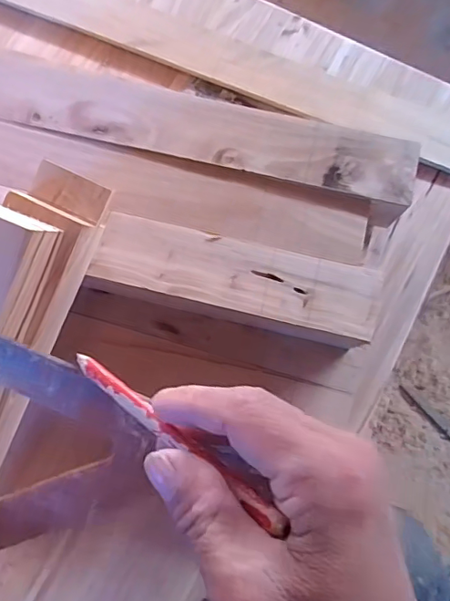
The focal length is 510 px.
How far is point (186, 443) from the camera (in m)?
0.233
